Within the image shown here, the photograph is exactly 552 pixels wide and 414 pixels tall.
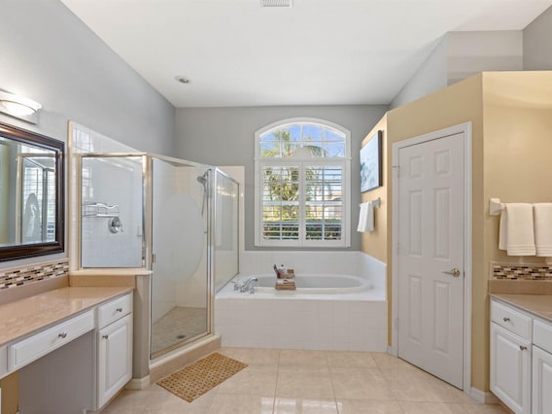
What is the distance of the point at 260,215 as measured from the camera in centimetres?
424

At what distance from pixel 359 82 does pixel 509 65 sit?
4.67 feet

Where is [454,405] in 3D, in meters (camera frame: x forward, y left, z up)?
(2.06, -1.30, -1.44)

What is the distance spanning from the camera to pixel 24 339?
1.39 meters

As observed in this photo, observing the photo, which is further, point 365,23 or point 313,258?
point 313,258

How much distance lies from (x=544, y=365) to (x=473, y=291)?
25.0 inches

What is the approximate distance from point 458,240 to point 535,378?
961mm

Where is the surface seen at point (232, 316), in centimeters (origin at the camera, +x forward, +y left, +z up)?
(298, 44, -113)

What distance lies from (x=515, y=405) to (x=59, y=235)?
10.8 feet

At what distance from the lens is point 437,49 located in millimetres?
2681

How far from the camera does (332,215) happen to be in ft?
13.7

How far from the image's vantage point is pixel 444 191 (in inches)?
92.8

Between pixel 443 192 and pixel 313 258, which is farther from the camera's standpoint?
pixel 313 258

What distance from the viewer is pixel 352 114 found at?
4.16m

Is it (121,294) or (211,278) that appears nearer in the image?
(121,294)

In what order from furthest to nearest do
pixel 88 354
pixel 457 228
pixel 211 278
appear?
pixel 211 278 → pixel 457 228 → pixel 88 354

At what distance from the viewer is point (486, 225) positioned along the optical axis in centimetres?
210

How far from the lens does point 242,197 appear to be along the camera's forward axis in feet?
14.0

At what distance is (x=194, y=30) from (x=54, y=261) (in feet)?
7.09

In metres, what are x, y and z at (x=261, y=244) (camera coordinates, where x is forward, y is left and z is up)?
(4.22, 0.20, -0.55)

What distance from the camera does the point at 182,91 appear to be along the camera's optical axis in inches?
148

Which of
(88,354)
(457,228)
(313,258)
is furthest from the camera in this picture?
(313,258)

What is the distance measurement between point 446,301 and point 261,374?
5.49 feet
